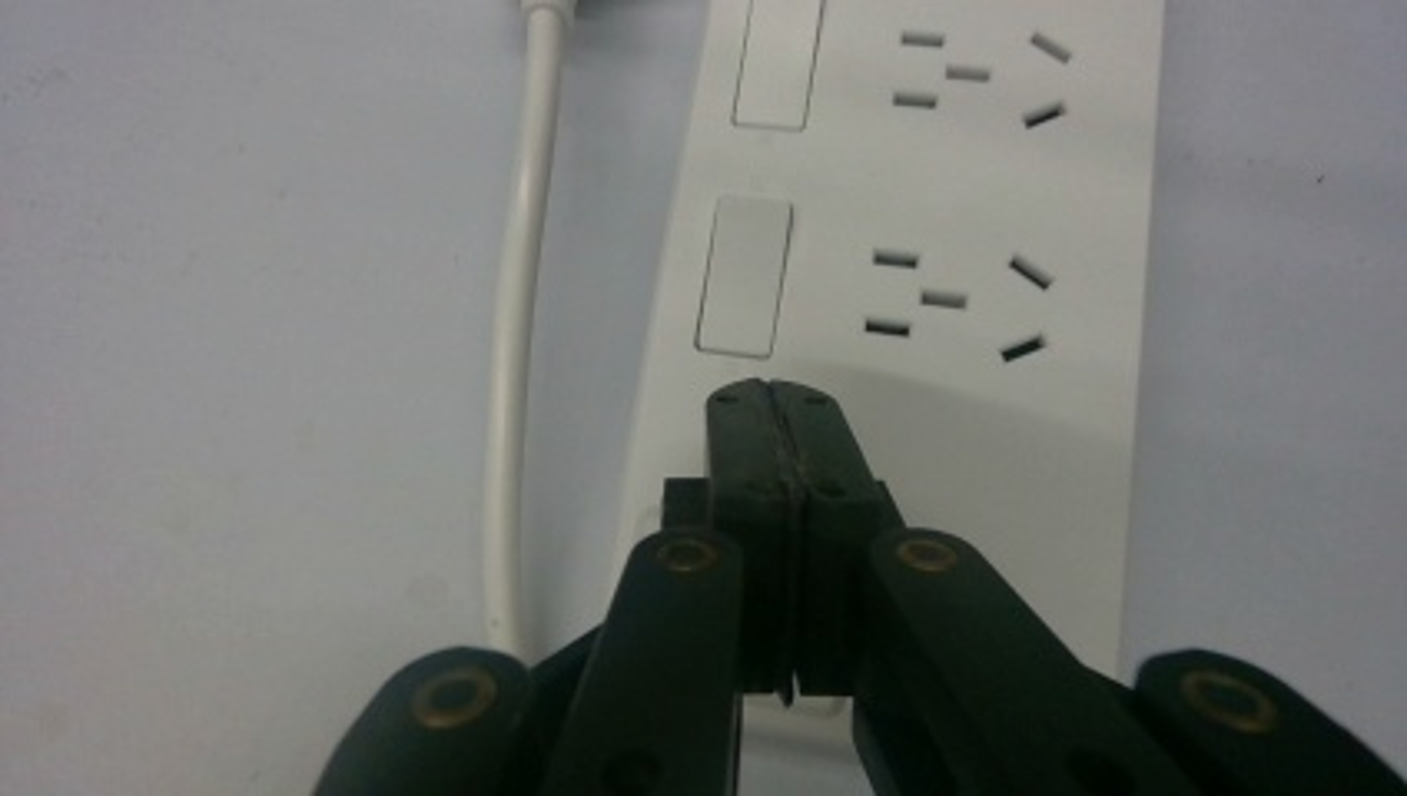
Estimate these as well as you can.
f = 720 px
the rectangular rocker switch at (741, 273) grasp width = 1.3 centimeters.
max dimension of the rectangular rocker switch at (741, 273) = 2.8 centimeters.
